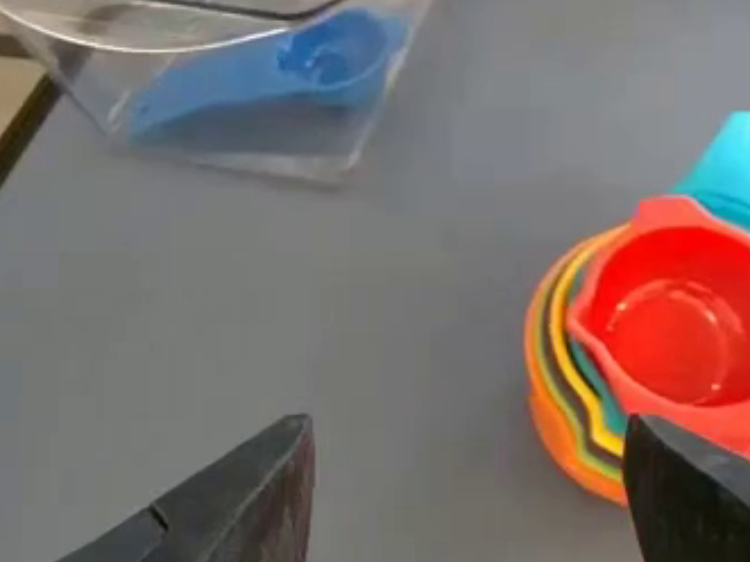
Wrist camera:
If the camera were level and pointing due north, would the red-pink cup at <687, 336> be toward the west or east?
East
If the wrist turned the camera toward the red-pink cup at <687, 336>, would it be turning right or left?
Right
